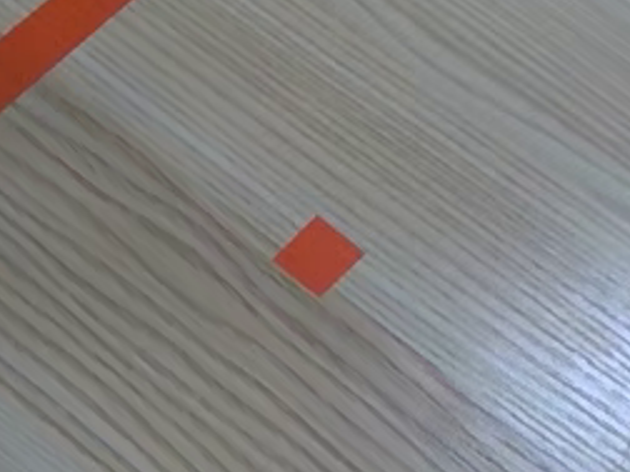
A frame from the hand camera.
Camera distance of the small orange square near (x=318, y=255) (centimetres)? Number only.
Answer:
29.8
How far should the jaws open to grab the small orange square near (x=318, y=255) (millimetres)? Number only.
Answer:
20
